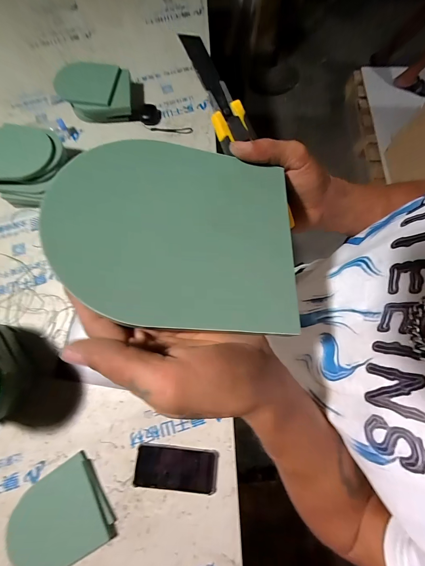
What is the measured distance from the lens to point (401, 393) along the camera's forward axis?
16.0 centimetres

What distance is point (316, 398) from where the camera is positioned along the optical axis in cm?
24.7

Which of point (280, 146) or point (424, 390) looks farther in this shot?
point (280, 146)

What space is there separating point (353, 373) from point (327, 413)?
0.054 m

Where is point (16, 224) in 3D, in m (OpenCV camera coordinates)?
(-0.525, -0.157, 0.661)

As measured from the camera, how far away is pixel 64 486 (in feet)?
1.649

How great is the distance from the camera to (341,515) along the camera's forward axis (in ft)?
0.721

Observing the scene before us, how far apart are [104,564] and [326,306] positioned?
0.649 meters

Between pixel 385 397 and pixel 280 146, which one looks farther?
pixel 280 146

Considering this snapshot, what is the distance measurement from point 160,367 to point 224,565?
612 mm

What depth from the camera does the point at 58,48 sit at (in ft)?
2.769

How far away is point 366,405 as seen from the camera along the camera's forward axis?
0.183 m

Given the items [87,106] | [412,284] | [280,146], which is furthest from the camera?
[87,106]

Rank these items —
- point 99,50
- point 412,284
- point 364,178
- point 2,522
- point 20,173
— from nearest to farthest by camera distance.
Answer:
point 412,284, point 2,522, point 20,173, point 99,50, point 364,178

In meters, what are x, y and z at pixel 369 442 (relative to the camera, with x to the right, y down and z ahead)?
(0.113, 0.115, 0.178)

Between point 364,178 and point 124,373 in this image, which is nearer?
point 124,373

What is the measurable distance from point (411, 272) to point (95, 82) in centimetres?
96.4

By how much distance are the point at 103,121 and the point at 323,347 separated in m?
0.861

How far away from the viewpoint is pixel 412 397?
0.154 metres

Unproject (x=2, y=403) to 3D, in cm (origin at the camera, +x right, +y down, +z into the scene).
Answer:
(-35.5, 20.4, 41.8)

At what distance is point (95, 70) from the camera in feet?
2.400

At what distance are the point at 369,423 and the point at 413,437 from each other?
31mm

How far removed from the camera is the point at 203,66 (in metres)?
0.202
